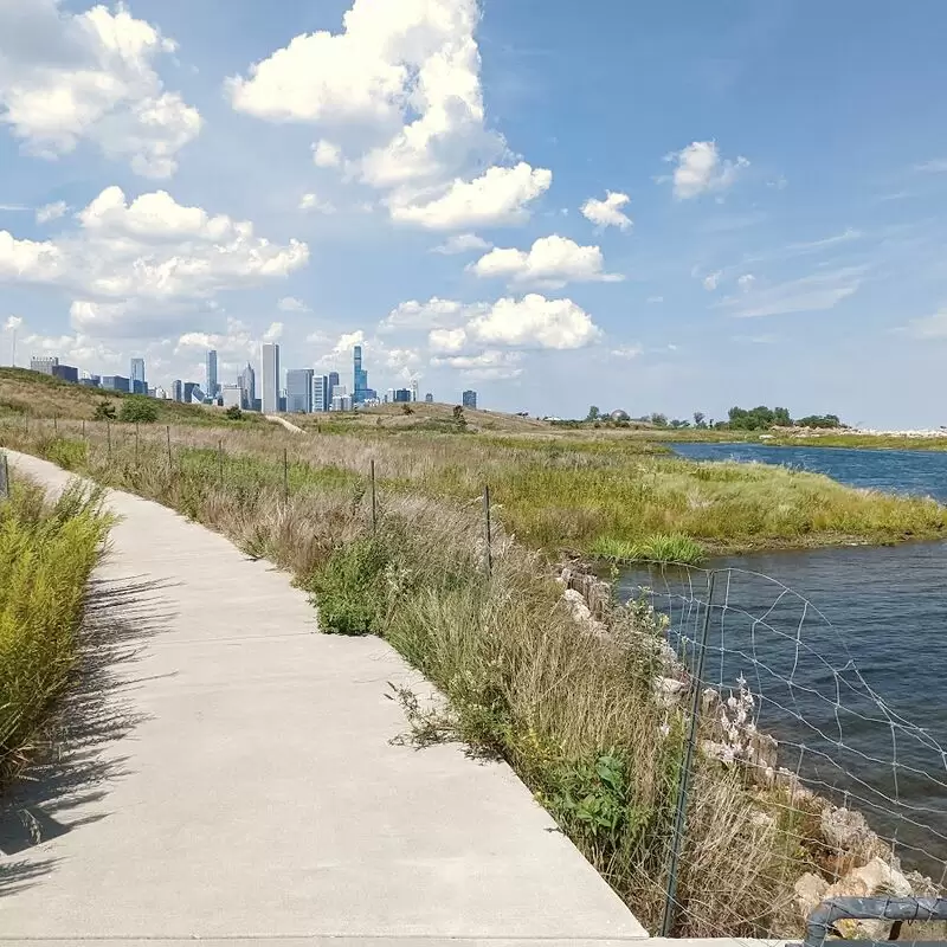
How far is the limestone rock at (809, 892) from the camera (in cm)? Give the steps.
Endpoints: (829, 883), (800, 914)
Actual size ≈ 22.4 cm
Apparent size = sqrt((829 - 800)^2 + (914 - 883)^2) = 42 px
Focal length ≈ 830 px
Distance from the camera = focal length * actual size / apparent size = 830 * 22.4 / 42 = 442.7 cm
